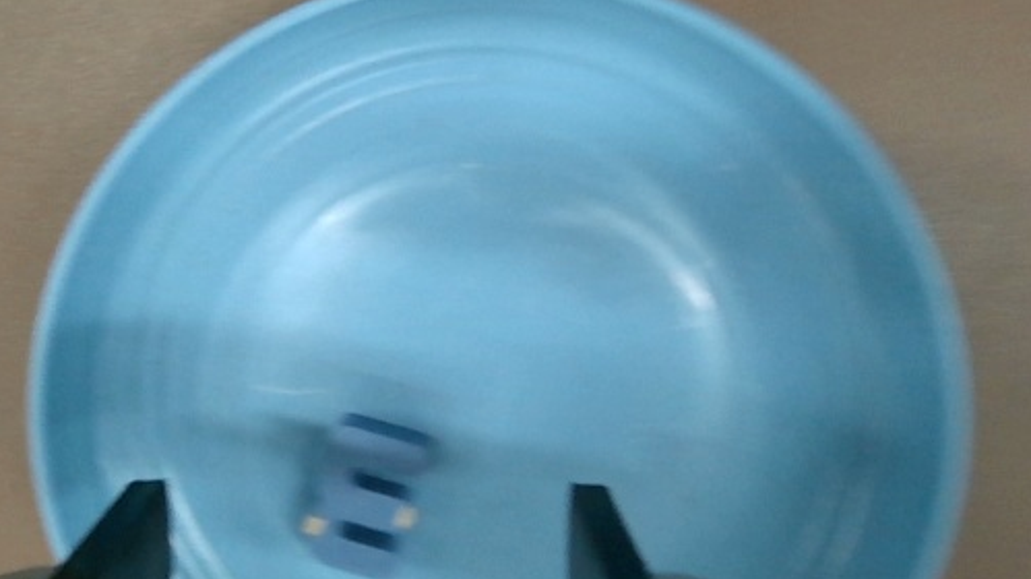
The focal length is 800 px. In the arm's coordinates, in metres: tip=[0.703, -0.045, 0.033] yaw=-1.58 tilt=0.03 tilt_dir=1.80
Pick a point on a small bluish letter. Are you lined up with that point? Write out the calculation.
Small bluish letter: pixel (366, 497)
Spot straight below the gripper: (379, 482)
Error right in the picture ≈ -0.003 m
Error up in the picture ≈ -0.003 m
Picture right, in the arm's axes = (cos(yaw), sin(yaw)) = (cos(-1.58), sin(-1.58)) = (-0.009, -1.000)
Picture up, in the arm's axes = (-sin(yaw), cos(yaw)) = (1.000, -0.009)
Move = error right * picture right + error up * picture up = -0.003 * (-0.009, -1.000) + (-0.003) * (1.000, -0.009) = (-0.003, 0.003) m
New position = tip + move = (0.703, -0.045) + (-0.003, 0.003) = (0.700, -0.042) m
Length of the move = sqrt((-0.003)^2 + 0.003^2) = 0.004 m
Lined up (within 0.02 m)? 0.004 < 0.02, so yes
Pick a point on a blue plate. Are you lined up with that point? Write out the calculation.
Blue plate: pixel (577, 228)
Spot straight below the gripper: (379, 482)
Error right in the picture ≈ 0.047 m
Error up in the picture ≈ 0.061 m
Picture right, in the arm's axes = (cos(yaw), sin(yaw)) = (cos(-1.58), sin(-1.58)) = (-0.009, -1.000)
Picture up, in the arm's axes = (-sin(yaw), cos(yaw)) = (1.000, -0.009)
Move = error right * picture right + error up * picture up = 0.047 * (-0.009, -1.000) + 0.061 * (1.000, -0.009) = (0.061, -0.048) m
New position = tip + move = (0.703, -0.045) + (0.061, -0.048) = (0.764, -0.093) m
Length of the move = sqrt(0.061^2 + (-0.048)^2) = 0.078 m
Lined up (within 0.02 m)? 0.078 >= 0.02, so no
